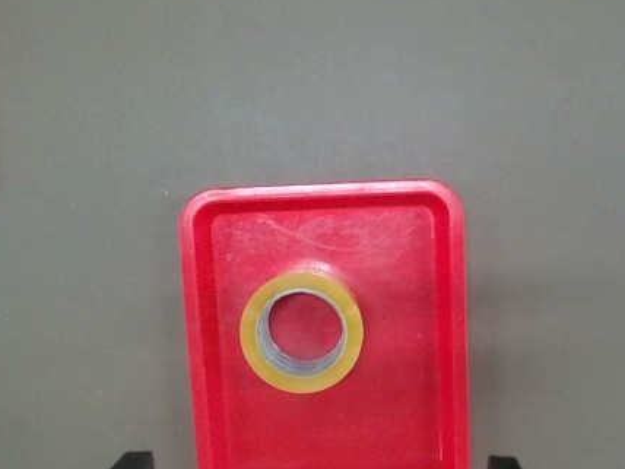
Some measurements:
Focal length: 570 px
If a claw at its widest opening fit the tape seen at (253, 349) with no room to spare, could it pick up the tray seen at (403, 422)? no
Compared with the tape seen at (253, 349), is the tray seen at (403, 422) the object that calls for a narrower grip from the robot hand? no
